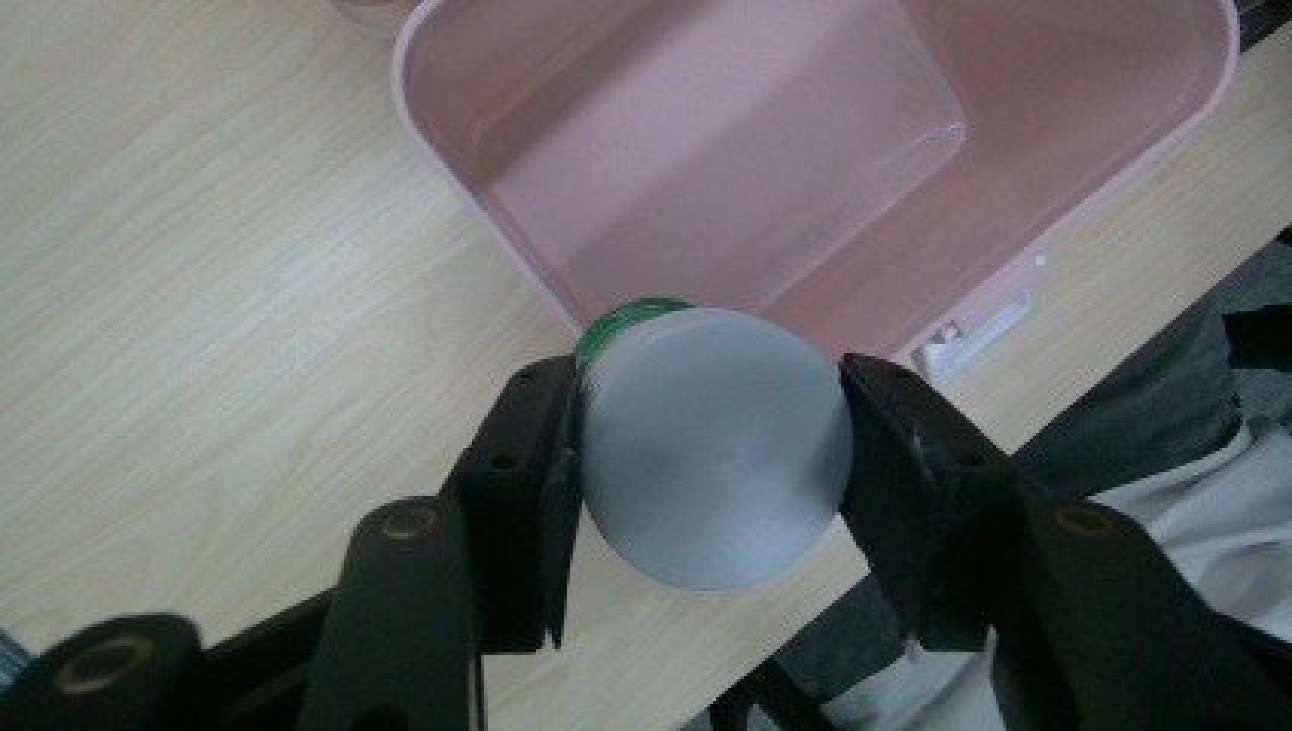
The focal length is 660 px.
How far away from the viewer does the small round container @ x=714, y=403 sit? In cm, please.
=> 9.3
Width across the small round container @ x=714, y=403, please. In cm, please.
=> 4.0
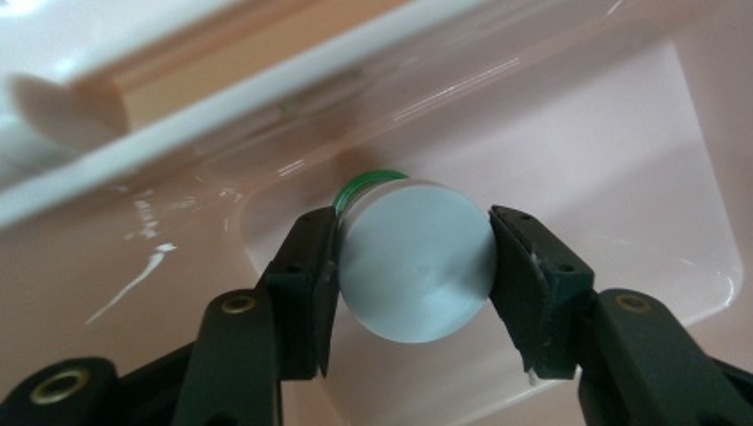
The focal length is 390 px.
How far away from the viewer does the small round container sit? In cm, please.
=> 9.3
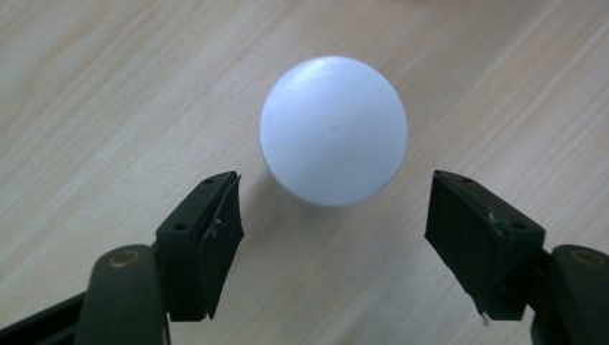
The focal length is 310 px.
How far away from the viewer does the white ball sit? In cm, please.
=> 8.3
